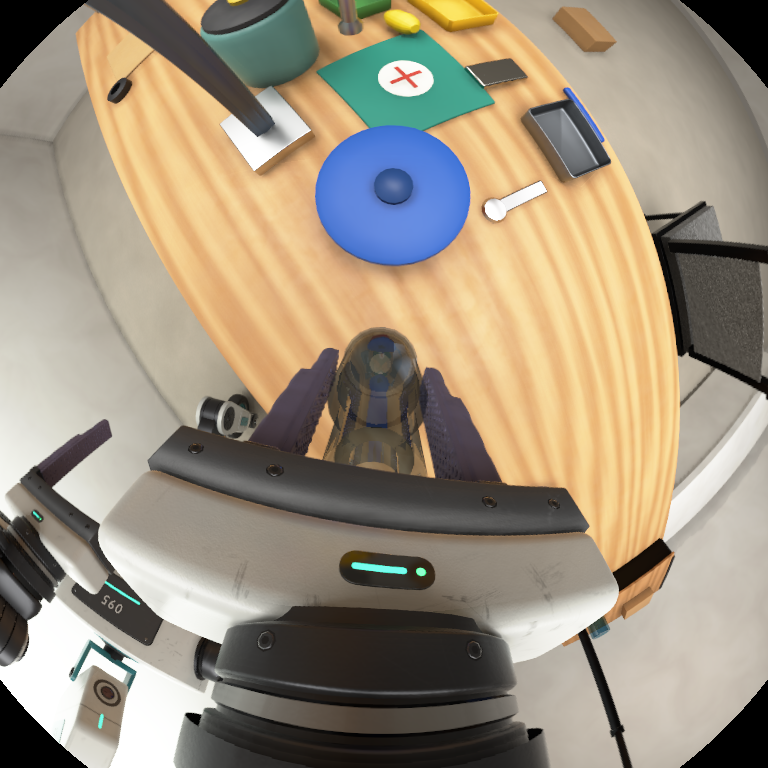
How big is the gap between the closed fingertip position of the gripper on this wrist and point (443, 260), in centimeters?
29.1

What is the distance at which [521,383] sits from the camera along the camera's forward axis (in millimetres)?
486

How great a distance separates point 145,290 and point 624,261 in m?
1.867

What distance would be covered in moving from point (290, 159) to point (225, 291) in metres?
0.246

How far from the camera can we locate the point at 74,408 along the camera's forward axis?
2.506ft

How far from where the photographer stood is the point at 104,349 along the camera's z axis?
1035mm

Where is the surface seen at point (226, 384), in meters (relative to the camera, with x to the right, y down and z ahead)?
(-0.774, 0.002, 1.294)

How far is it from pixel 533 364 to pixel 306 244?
431 mm

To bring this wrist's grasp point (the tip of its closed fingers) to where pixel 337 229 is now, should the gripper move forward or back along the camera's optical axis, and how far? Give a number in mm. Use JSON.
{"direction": "forward", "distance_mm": 95}

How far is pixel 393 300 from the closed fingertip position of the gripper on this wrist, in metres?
0.261

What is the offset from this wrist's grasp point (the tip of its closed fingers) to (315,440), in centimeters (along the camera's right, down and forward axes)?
(-12.5, 11.3, 32.2)

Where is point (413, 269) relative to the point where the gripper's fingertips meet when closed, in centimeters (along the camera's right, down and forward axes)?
(4.8, -16.7, 21.3)

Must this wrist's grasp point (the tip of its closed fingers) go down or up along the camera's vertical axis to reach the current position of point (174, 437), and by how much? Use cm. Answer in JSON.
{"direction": "down", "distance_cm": 2.3}

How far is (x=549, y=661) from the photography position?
3.457ft

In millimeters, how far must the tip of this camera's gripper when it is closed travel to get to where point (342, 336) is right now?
268

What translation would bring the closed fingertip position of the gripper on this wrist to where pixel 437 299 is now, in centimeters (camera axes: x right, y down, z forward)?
(8.6, -12.4, 22.9)

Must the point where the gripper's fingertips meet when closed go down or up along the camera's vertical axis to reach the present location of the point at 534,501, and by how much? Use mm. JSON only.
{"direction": "down", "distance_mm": 43}

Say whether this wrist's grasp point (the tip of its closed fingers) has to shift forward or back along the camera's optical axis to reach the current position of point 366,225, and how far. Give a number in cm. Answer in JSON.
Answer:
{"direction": "forward", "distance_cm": 9.1}

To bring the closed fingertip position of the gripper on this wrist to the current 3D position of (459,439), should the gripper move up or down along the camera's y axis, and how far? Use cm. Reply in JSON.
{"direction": "down", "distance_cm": 3.2}

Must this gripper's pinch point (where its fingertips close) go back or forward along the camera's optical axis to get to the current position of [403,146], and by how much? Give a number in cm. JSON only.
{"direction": "forward", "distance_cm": 5.4}
